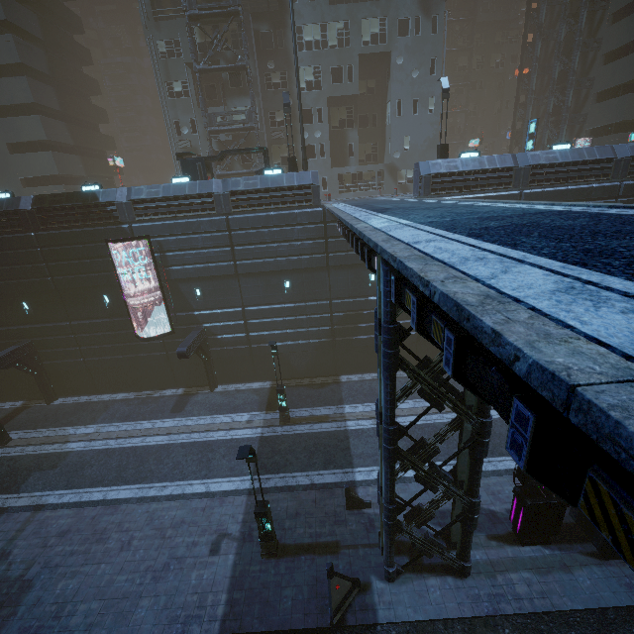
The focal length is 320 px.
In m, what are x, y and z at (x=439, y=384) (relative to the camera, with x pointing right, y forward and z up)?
(3.17, 8.23, -1.76)

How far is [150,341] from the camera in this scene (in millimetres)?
22422

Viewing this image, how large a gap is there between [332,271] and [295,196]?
5202 millimetres

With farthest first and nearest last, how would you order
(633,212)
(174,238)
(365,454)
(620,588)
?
(174,238) > (365,454) > (620,588) > (633,212)

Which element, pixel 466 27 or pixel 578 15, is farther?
pixel 466 27

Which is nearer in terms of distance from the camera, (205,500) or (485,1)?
(205,500)

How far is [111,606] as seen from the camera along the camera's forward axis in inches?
434

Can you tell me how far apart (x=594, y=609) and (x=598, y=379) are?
1493cm

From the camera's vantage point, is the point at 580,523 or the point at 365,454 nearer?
the point at 580,523

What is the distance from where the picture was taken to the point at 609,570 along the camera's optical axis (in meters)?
10.8

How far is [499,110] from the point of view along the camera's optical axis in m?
52.4

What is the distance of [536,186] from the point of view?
1952 centimetres

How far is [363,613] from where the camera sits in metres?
10.3

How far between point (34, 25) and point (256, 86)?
22.4 m

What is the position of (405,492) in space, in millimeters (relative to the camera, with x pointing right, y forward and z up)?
(3972, 14203, -7878)

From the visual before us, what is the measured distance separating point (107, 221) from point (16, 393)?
1575cm

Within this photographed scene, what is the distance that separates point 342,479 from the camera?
1511 cm

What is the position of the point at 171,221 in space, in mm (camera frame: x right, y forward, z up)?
(-8927, 19500, 5880)

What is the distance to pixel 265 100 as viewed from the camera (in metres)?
29.4

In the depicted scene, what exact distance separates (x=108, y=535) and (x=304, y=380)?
13.5 meters

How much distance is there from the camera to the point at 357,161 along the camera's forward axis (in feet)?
107

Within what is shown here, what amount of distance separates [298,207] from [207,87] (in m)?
20.7

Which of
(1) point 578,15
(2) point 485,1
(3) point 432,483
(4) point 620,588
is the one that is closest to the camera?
(3) point 432,483
